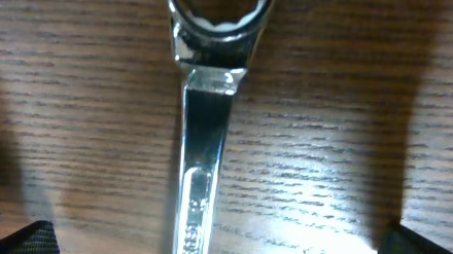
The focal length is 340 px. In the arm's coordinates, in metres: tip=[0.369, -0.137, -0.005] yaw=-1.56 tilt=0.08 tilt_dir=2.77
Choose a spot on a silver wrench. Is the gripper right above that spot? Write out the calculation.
Silver wrench: pixel (212, 46)
Going straight down, the gripper lands at: (217, 231)
Error right in the image ≈ -0.001 m
Error up in the image ≈ 0.057 m
Image right, in the arm's axes = (cos(yaw), sin(yaw)) = (cos(-1.56), sin(-1.56)) = (0.011, -1.000)
Image up, in the arm's axes = (-sin(yaw), cos(yaw)) = (1.000, 0.011)
Move = error right * image right + error up * image up = -0.001 * (0.011, -1.000) + 0.057 * (1.000, 0.011) = (0.057, 0.002) m
Goal = tip + move = (0.369, -0.137) + (0.057, 0.002) = (0.426, -0.135) m
Length of the move = sqrt(0.057^2 + 0.002^2) = 0.057 m
Lined up (within 0.02 m)? 0.057 >= 0.02, so no
